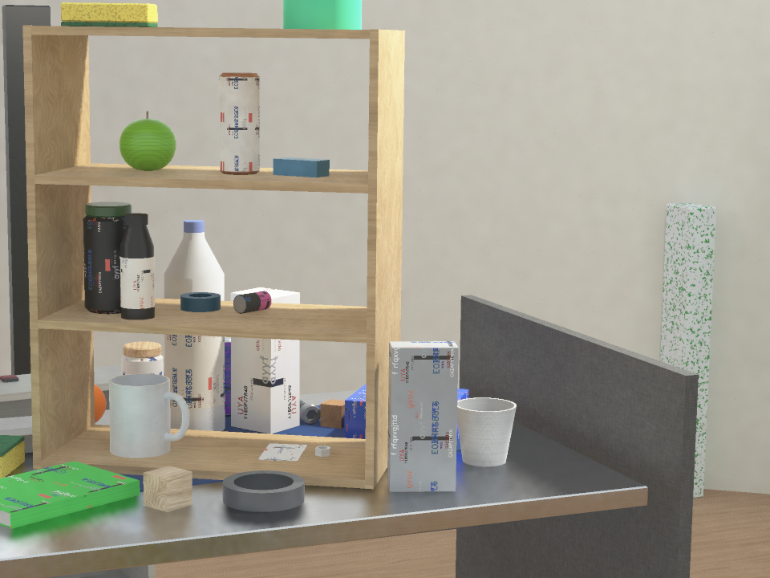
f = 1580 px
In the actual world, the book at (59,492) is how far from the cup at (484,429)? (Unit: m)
Looks like 0.58 m.
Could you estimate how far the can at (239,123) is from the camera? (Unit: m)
It's about 2.09 m away.
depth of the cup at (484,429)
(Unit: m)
The cup at (484,429) sits about 2.15 m away.
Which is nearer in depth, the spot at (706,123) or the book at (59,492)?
It looks like the book at (59,492) is nearer.
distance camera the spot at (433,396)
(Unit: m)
Close to 2.03 m.
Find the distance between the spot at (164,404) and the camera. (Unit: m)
Close to 2.15 m.
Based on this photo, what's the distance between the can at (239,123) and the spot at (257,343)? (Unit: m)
~0.38 m
